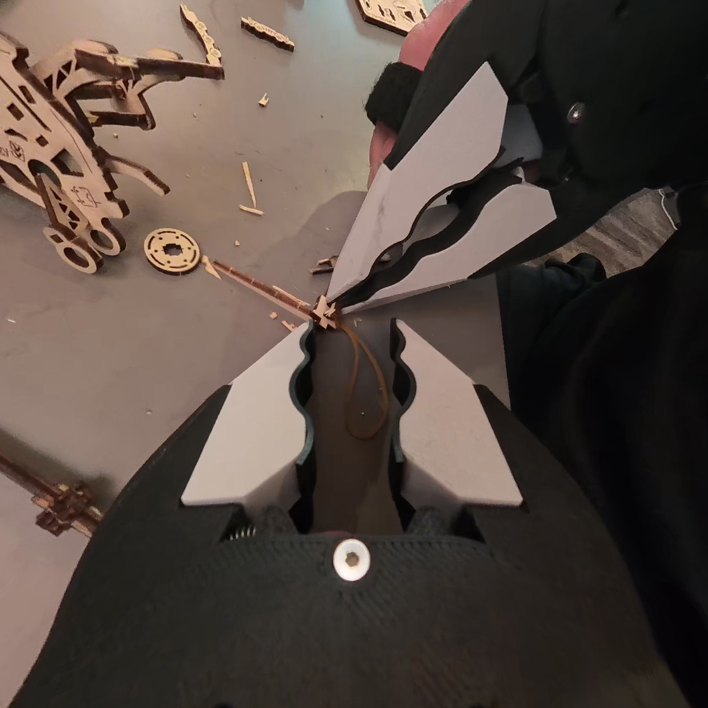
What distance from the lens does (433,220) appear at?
157 mm

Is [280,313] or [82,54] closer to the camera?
[82,54]

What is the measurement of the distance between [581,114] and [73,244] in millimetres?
178

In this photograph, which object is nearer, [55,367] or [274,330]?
[55,367]

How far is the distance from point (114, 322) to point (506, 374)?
23.1 centimetres

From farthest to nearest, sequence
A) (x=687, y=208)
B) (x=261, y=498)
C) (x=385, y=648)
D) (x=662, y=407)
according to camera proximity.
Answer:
(x=687, y=208)
(x=662, y=407)
(x=261, y=498)
(x=385, y=648)

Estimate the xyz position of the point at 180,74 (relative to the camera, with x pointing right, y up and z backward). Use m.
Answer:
(-0.061, 0.098, -0.104)

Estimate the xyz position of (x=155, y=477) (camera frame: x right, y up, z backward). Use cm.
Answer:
(-4.4, -2.8, -6.6)

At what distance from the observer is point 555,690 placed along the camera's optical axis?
37 mm

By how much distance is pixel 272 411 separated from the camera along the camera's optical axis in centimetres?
8.3

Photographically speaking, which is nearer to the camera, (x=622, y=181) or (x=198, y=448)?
(x=198, y=448)

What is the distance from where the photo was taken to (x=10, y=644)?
0.284 feet

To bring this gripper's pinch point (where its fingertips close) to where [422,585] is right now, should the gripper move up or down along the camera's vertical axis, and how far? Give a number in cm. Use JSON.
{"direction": "down", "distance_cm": 5.1}

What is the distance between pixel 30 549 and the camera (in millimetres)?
93

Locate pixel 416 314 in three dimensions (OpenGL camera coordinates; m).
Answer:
(0.040, 0.026, -0.192)

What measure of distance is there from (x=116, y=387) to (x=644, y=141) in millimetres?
210

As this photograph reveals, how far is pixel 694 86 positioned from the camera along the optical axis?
9.5cm

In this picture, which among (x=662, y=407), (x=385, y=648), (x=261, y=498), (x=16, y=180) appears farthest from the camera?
(x=662, y=407)

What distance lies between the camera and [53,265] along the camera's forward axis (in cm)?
11.3

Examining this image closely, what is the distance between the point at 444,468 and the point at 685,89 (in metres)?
0.143

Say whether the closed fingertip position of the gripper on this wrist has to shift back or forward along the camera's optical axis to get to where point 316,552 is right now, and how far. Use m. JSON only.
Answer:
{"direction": "back", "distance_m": 0.102}

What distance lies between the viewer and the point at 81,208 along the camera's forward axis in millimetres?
107

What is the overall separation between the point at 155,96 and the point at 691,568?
13.15 inches

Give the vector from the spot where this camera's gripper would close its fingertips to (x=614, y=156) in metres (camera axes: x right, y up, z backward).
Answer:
(0.093, 0.055, 0.046)

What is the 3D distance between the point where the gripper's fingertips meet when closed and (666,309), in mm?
164

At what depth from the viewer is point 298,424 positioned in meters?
0.079

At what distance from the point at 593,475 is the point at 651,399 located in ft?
0.166
